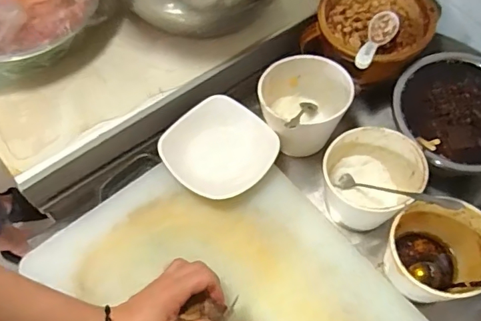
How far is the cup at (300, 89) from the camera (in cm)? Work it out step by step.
Opposite edges: (304, 54), (304, 157)
Actual span: about 13.6 cm
Apparent span = 157 - 54 = 103 px
Focal length: about 480 px
Depth = focal length * actual span / apparent span = 480 * 13.6 / 103 = 63.4 cm
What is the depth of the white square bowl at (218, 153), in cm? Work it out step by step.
Opposite edges: (183, 186), (255, 114)
Actual span: about 12.8 cm
Apparent span = sqrt((255 - 183)^2 + (186 - 114)^2) = 102 px
Depth = focal length * actual span / apparent span = 480 * 12.8 / 102 = 60.2 cm
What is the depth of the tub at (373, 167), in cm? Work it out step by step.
Opposite edges: (322, 174), (429, 174)
Actual span: about 13.1 cm
Apparent span = 429 - 322 = 107 px
Depth = focal length * actual span / apparent span = 480 * 13.1 / 107 = 58.8 cm
